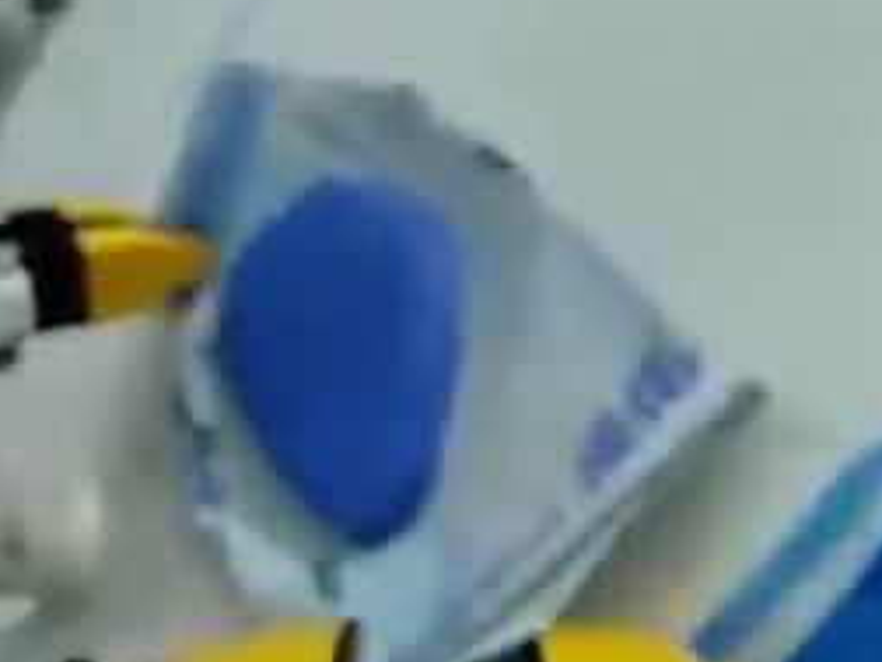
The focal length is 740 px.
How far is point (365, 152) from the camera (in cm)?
19.8
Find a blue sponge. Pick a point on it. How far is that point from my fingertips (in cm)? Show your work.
Where the fingertips would meet: pixel (484, 597), depth ≈ 12.8 cm
Blue sponge: pixel (337, 313), depth ≈ 18.5 cm
Ahead = object depth - fingertip depth = 18.5 - 12.8 = 5.7 cm
Right of the fingertips ≈ -3.2 cm
Down from the fingertips ≈ -5.0 cm
Straight-line distance = √(ahead² + right² + down²) = √(5.7² + (-3.2)² + (-5.0)²) = 8.2 cm
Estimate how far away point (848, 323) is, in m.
0.11
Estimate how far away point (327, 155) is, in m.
0.21
